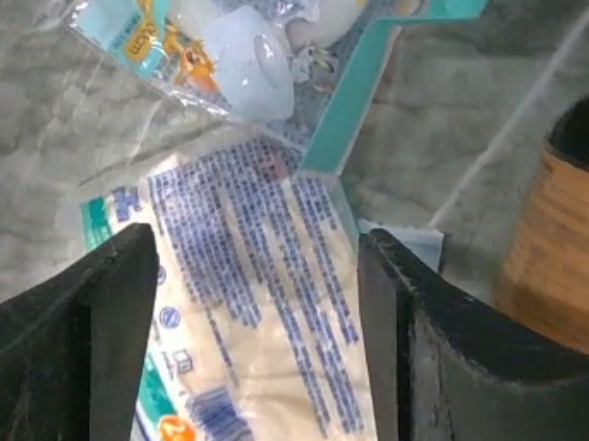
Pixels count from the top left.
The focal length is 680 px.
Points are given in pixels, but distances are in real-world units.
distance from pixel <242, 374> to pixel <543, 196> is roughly nine centimetres
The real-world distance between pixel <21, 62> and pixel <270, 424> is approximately twelve centimetres.
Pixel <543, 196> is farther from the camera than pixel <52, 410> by five centimetres.
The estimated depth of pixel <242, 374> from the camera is seventeen centimetres.
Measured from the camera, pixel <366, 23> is fifteen centimetres away.
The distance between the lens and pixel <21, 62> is eighteen centimetres.
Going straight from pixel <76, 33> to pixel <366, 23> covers eight centimetres.
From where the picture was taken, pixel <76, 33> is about seventeen centimetres away.
